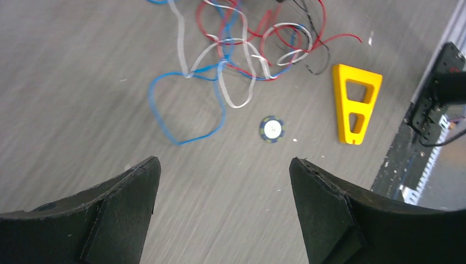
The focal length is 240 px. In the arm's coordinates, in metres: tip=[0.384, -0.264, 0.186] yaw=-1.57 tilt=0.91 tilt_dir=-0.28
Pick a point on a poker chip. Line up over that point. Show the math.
Poker chip: pixel (272, 125)
Going straight down, the gripper lands at: (186, 145)
Gap right in the picture ~ 0.127 m
Gap up in the picture ~ 0.027 m
Picture right, in the arm's axes = (cos(yaw), sin(yaw)) = (cos(-1.57), sin(-1.57)) = (0.001, -1.000)
Picture up, in the arm's axes = (-sin(yaw), cos(yaw)) = (1.000, 0.001)
Move = gap right * picture right + gap up * picture up = 0.127 * (0.001, -1.000) + 0.027 * (1.000, 0.001) = (0.027, -0.127) m
Target = tip + move = (0.384, -0.264) + (0.027, -0.127) = (0.411, -0.391) m
Distance to move = sqrt(0.027**2 + (-0.127)**2) = 0.130 m
Lined up before moving (within 0.02 m)? 0.130 >= 0.02, so no
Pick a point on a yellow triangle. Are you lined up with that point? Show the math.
Yellow triangle: pixel (347, 73)
Going straight down, the gripper lands at: (186, 145)
Gap right in the picture ~ 0.253 m
Gap up in the picture ~ 0.110 m
Picture right, in the arm's axes = (cos(yaw), sin(yaw)) = (cos(-1.57), sin(-1.57)) = (0.001, -1.000)
Picture up, in the arm's axes = (-sin(yaw), cos(yaw)) = (1.000, 0.001)
Move = gap right * picture right + gap up * picture up = 0.253 * (0.001, -1.000) + 0.110 * (1.000, 0.001) = (0.110, -0.253) m
Target = tip + move = (0.384, -0.264) + (0.110, -0.253) = (0.494, -0.517) m
Distance to move = sqrt(0.110**2 + (-0.253)**2) = 0.276 m
Lined up (within 0.02 m)? 0.276 >= 0.02, so no
